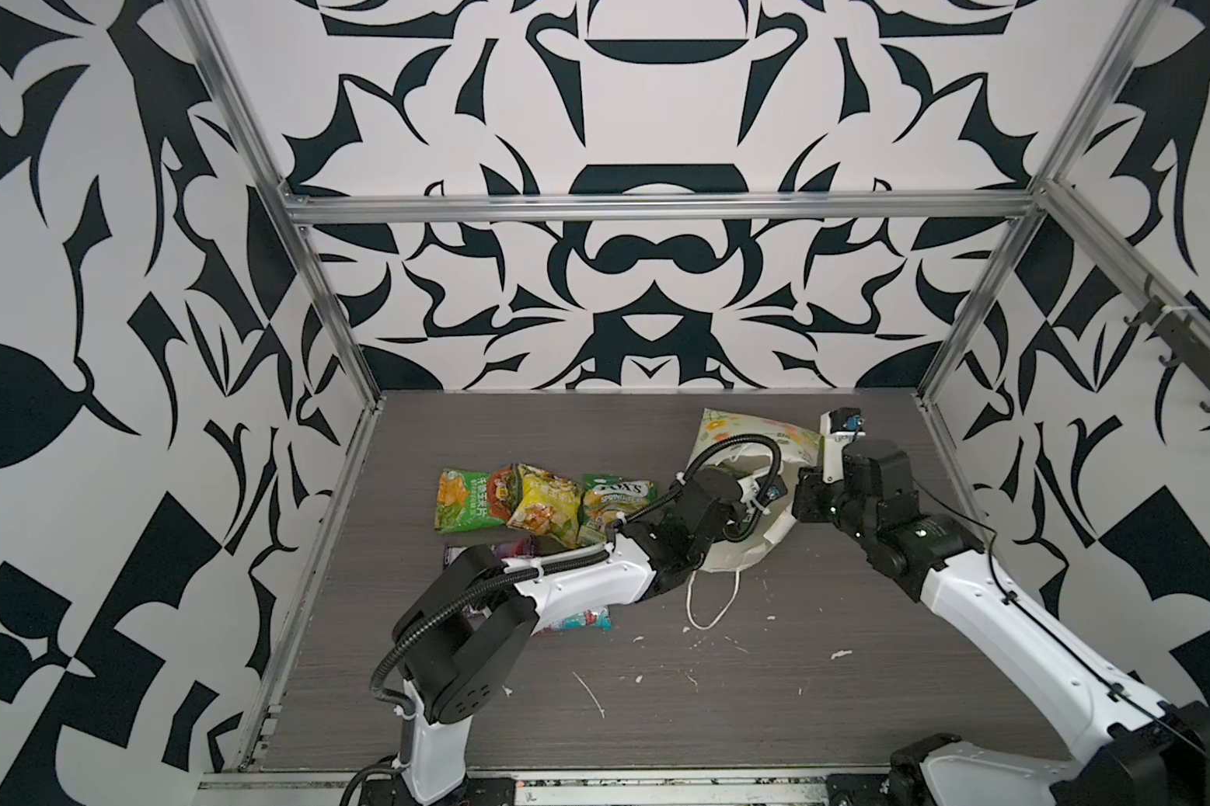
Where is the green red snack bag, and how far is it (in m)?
(469, 500), 1.021 m
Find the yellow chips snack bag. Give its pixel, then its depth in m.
(548, 505), 0.979 m
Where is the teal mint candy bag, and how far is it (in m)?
(601, 619), 0.902 m
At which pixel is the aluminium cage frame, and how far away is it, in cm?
(1121, 266), 76.6 cm
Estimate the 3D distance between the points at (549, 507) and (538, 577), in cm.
45.9
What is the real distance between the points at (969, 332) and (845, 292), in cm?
25.6
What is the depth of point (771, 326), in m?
1.169
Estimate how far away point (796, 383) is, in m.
1.273
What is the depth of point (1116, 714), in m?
0.423
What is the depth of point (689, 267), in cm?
106.8
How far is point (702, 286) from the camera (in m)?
1.093
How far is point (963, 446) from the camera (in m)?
1.180
